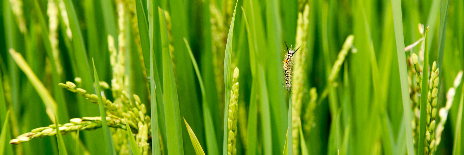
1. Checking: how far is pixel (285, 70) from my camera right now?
7 in
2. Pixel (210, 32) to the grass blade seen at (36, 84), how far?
4 in
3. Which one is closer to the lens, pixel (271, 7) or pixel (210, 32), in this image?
pixel (271, 7)
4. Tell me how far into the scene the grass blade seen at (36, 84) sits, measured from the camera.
6 in
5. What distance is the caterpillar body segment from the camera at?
7 in
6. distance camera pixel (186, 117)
7 in
